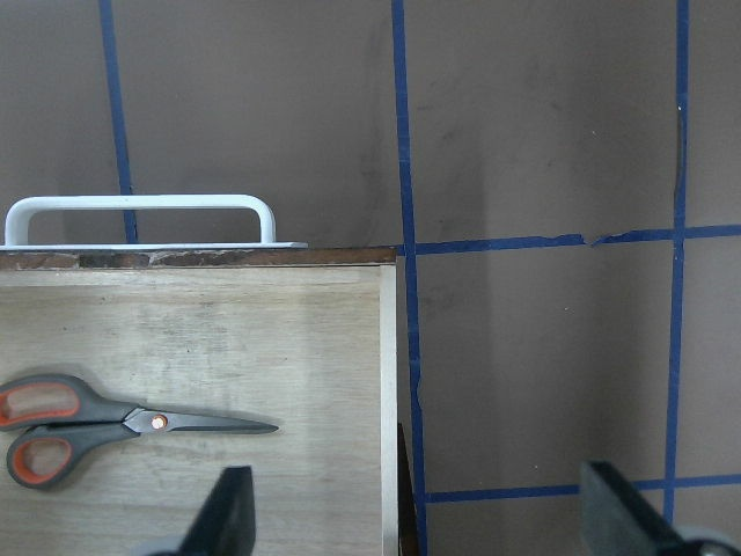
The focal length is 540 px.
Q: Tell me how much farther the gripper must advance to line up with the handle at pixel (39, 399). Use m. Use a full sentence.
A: The approach-axis offset between the TCP and the handle at pixel (39, 399) is 0.201m.
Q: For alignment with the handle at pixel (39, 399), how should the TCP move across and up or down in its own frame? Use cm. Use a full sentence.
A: To line the gripper up with the handle at pixel (39, 399) in its own frame, it should move 23.9cm left and 4.2cm down.
